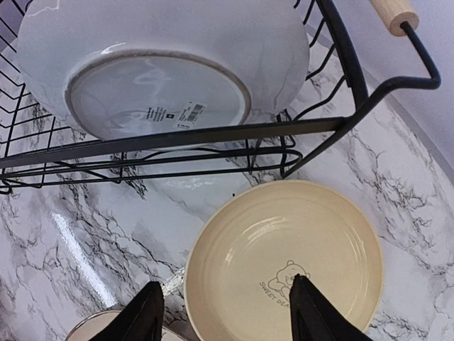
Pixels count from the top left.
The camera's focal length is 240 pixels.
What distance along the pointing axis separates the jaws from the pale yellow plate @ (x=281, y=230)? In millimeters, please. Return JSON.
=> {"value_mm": 122}
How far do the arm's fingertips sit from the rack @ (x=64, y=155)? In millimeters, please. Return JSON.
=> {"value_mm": 112}
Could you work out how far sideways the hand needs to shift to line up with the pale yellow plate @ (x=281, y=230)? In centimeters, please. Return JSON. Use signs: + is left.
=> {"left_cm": -5.8}
